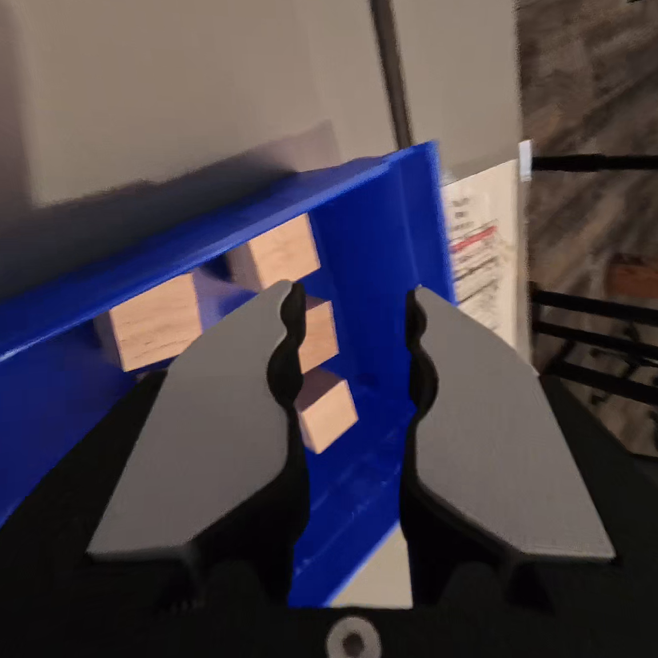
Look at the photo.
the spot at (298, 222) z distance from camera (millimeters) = 260
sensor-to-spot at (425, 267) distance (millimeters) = 270
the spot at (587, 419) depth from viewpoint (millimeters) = 80
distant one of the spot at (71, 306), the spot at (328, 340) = spot at (328, 340)
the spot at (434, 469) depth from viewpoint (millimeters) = 72
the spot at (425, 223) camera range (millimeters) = 251
